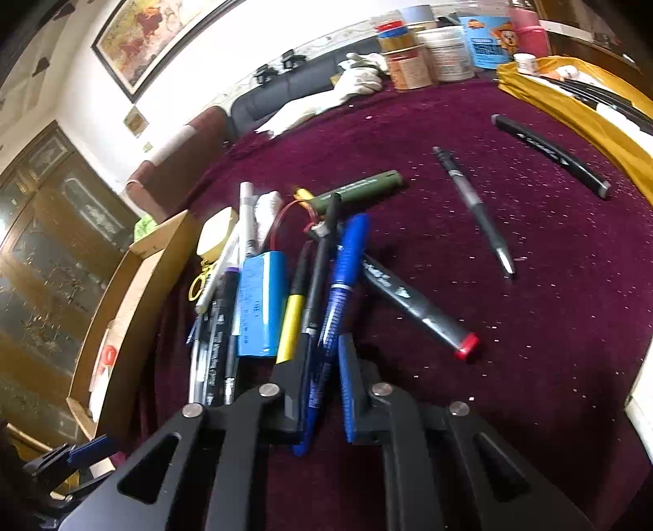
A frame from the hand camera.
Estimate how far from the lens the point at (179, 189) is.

Looks like 126 cm.

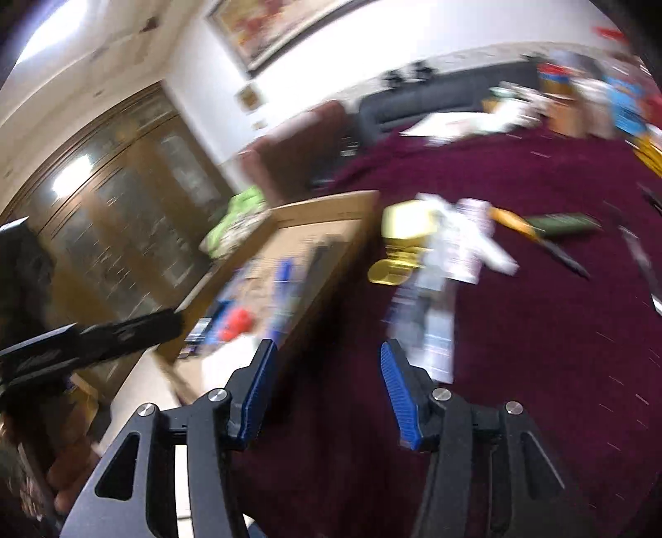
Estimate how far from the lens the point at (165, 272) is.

Looks like 260 cm.

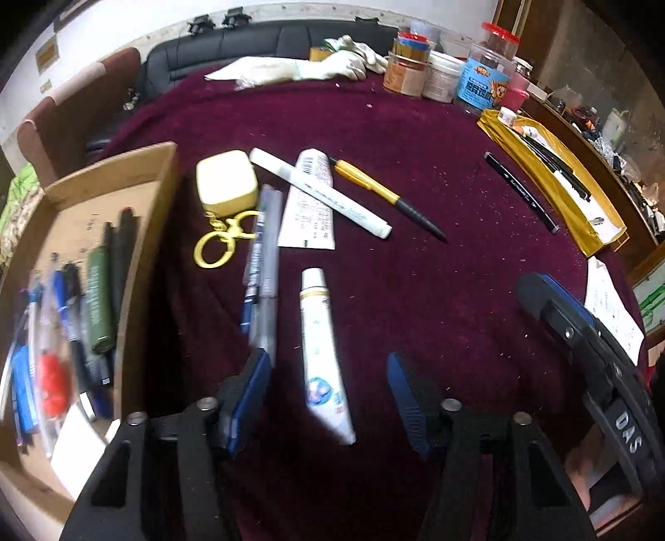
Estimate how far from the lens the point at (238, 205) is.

Looks like 18 cm.

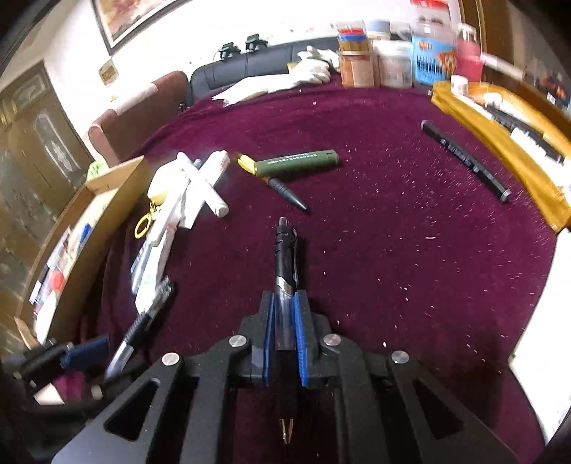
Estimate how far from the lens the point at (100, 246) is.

Looks like 18 cm.

